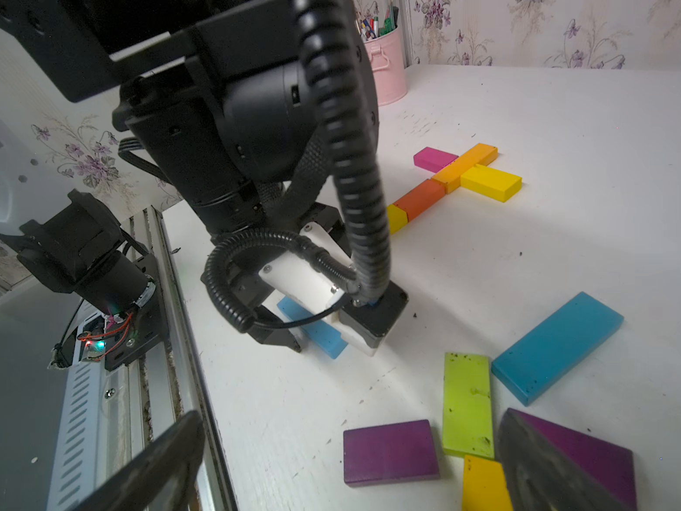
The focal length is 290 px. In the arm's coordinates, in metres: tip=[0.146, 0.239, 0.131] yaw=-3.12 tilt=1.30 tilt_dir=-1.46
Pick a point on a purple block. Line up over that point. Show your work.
Purple block: pixel (390, 450)
Going straight down, the gripper lands at: (405, 508)
Offset right in the picture: about -0.003 m
Offset up in the picture: about 0.025 m
Picture right, in the arm's axes = (cos(yaw), sin(yaw)) = (cos(-3.12), sin(-3.12)) = (-1.000, -0.022)
Picture up, in the arm's axes = (-sin(yaw), cos(yaw)) = (0.022, -1.000)
Move = offset right * picture right + offset up * picture up = -0.003 * (-1.000, -0.022) + 0.025 * (0.022, -1.000) = (0.004, -0.025) m
Target = tip + move = (0.146, 0.239) + (0.004, -0.025) = (0.150, 0.214) m
Distance to move = sqrt(0.004^2 + (-0.025)^2) = 0.025 m
Lined up before moving (within 0.02 m)? 0.025 >= 0.02, so no
